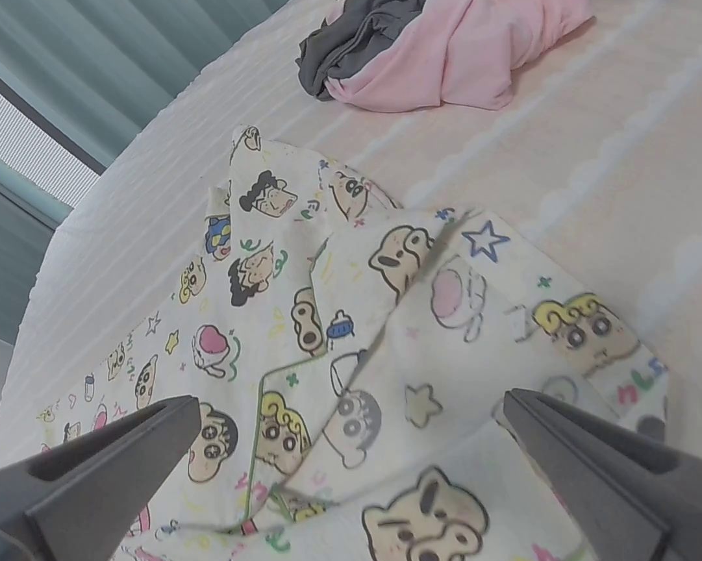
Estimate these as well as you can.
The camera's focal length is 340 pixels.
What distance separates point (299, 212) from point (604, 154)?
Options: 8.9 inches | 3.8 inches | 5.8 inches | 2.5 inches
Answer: 8.9 inches
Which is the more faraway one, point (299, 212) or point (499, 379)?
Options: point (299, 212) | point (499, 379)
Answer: point (299, 212)
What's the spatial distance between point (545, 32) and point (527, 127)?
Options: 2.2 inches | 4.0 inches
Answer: 4.0 inches
